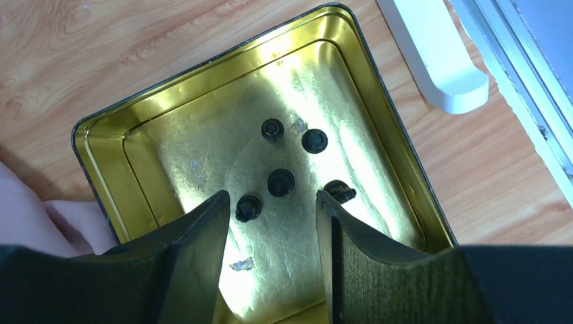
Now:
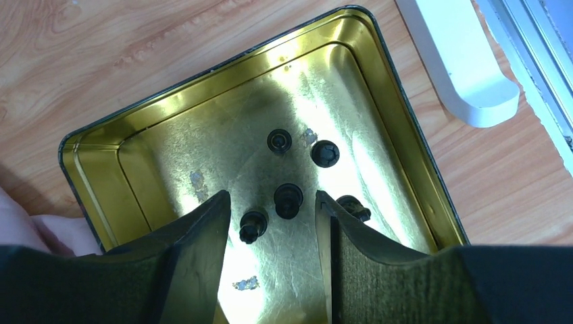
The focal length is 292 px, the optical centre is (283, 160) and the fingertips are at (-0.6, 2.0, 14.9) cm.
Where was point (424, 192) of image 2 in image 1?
[406, 176]
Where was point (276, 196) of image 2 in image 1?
[269, 180]
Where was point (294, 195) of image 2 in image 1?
[286, 179]
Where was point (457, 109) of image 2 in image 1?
[434, 98]
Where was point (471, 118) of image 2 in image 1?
[447, 105]
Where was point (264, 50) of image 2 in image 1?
[257, 44]
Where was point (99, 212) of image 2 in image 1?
[108, 195]
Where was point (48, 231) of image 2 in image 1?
[59, 215]
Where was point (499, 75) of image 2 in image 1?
[471, 67]
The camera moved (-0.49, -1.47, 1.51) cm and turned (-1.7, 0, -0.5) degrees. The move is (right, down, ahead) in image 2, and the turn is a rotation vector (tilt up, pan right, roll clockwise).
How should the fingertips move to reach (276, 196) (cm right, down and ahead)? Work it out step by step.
Same point in image 1: (269, 180)
Lens distortion: small
Without the rotation = (269, 180) rotated by (1.7, 0, 0.5) degrees = (269, 171)
Parallax in y = 171 − 196 = -25 px
Pixels from centre = 171 − 160 = 11 px
Depth = (focal length × move down − pixels from centre × move ahead) ÷ parallax = (292 × (-1.47) − 11 × 1.51) ÷ (-25) = (-429.24 − 16.61) ÷ (-25) = -445.85 ÷ (-25) = 17.8 cm
Right of the camera = (x − centre x) × depth ÷ focal length = (276 − 283) × 17.8 ÷ 292 = -0.4 cm
Down from the camera = (y − centre y) × depth ÷ focal length = (196 − 160) × 17.8 ÷ 292 = 2.2 cm
From the fingertips = (right, down, depth) − fingertips = (-0.4, 2.2, 17.8) − (-0.6, 2.0, 14.9) = (0.2, 0.2, 2.9) cm
Between the fingers? no
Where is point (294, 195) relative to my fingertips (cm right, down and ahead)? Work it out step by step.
Same point in image 1: (286, 179)
Lens distortion: small
Without the rotation = (286, 179) rotated by (1.7, 0, 0.5) degrees = (286, 170)
Parallax in y = 170 − 195 = -25 px
Pixels from centre = 170 − 160 = 10 px
Depth = (focal length × move down − pixels from centre × move ahead) ÷ parallax = (292 × (-1.47) − 10 × 1.51) ÷ (-25) = (-429.24 − 15.1) ÷ (-25) = -444.34 ÷ (-25) = 17.8 cm
Right of the camera = (x − centre x) × depth ÷ focal length = (294 − 283) × 17.8 ÷ 292 = 0.7 cm
Down from the camera = (y − centre y) × depth ÷ focal length = (195 − 160) × 17.8 ÷ 292 = 2.1 cm
From the fingertips = (right, down, depth) − fingertips = (0.7, 2.1, 17.8) − (-0.6, 2.0, 14.9) = (1.3, 0.1, 2.9) cm
Between the fingers? no
